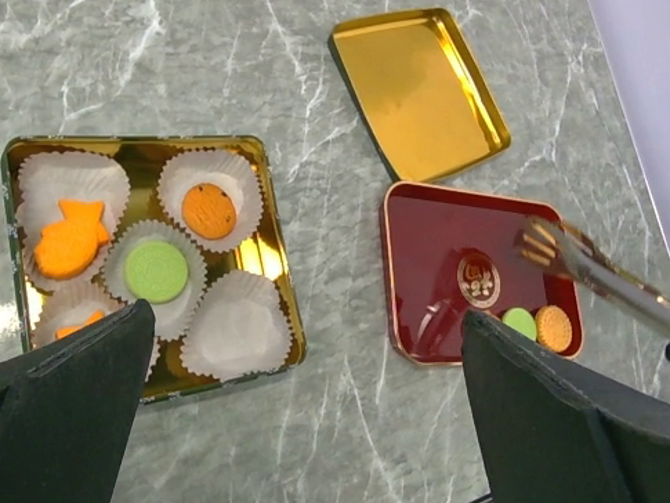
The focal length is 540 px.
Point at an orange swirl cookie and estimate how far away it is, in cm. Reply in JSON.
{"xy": [207, 209], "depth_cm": 40.6}
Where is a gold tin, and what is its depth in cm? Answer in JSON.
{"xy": [406, 64], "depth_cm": 56.3}
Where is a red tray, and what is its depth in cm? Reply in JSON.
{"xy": [453, 261], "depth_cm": 52.3}
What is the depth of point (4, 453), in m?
0.08
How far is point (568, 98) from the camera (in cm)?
69.0
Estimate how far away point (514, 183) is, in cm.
59.9
